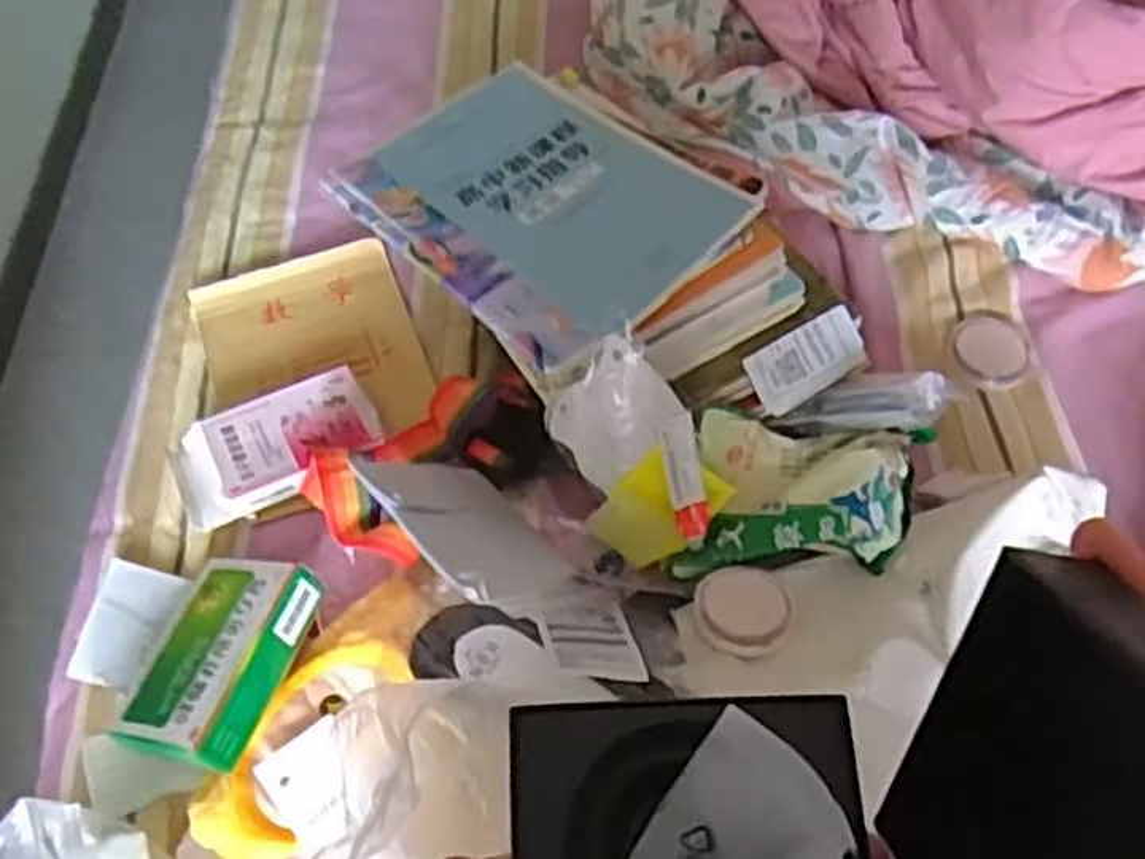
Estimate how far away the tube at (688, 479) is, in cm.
77.9
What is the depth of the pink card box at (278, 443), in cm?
87.7
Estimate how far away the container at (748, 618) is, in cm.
73.8
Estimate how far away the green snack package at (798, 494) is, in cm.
78.5
